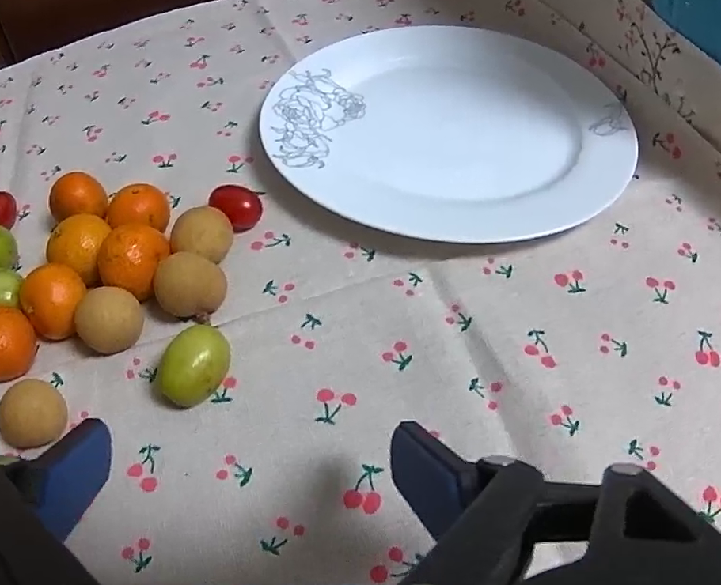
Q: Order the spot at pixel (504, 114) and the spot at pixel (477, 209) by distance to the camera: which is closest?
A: The spot at pixel (477, 209) is the nearer one.
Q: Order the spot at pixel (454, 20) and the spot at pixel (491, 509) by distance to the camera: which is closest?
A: The spot at pixel (491, 509) is the nearer one.
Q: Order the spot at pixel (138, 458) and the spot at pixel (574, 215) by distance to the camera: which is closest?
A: The spot at pixel (138, 458) is the nearer one.
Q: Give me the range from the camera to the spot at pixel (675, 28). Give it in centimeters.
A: It's 24.9 centimetres away.
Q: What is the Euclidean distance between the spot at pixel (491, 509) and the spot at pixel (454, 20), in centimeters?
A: Looks like 39.9 centimetres.
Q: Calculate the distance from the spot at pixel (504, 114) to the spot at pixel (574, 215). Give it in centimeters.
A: Roughly 9.4 centimetres in a straight line.
